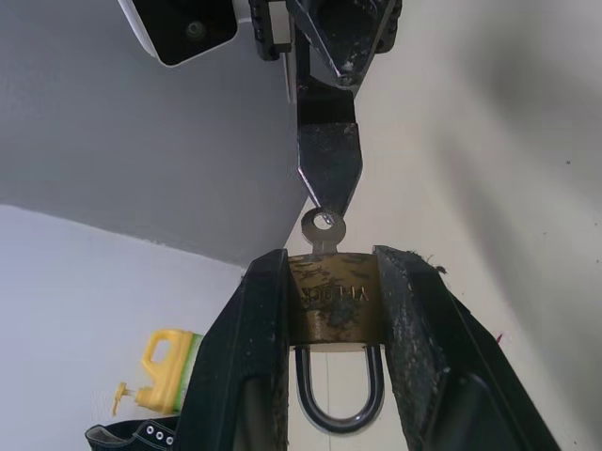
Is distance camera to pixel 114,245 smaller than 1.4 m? yep
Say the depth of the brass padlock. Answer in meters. 0.088 m
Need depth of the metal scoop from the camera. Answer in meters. no metal scoop visible
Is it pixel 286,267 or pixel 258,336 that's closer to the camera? pixel 258,336
